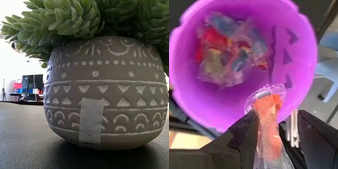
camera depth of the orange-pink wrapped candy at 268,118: 11cm
